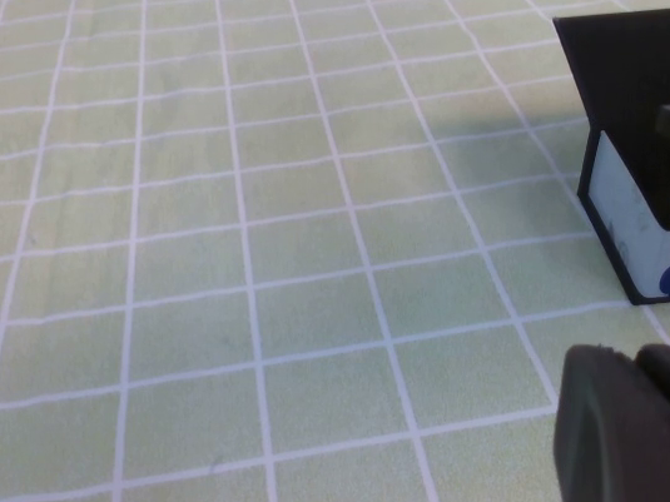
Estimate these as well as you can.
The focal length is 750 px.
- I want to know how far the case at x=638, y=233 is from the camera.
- About 0.284 m.
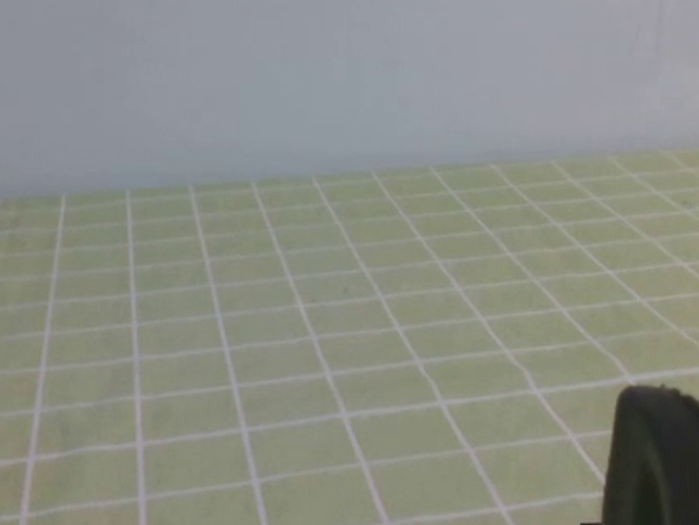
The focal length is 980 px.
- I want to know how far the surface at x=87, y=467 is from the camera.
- About 0.419 m.
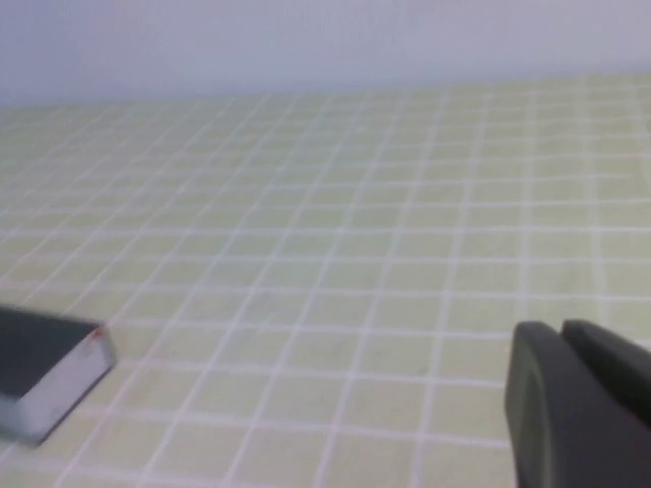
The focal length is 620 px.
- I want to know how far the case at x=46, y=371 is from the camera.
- About 0.371 m.
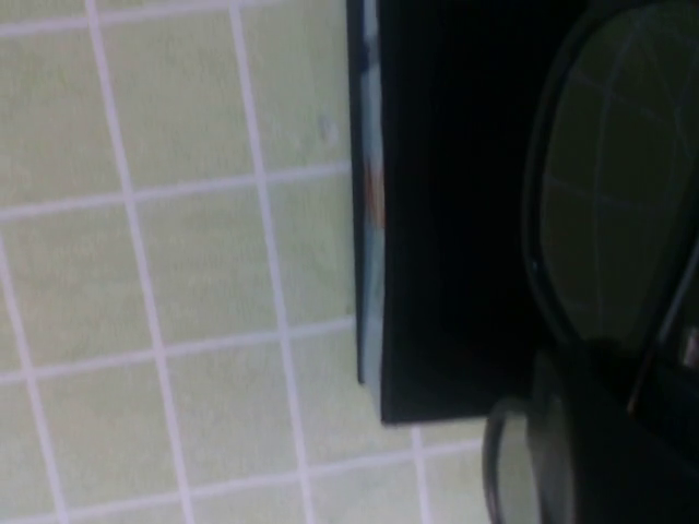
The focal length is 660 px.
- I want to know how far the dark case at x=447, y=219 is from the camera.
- About 0.178 m.
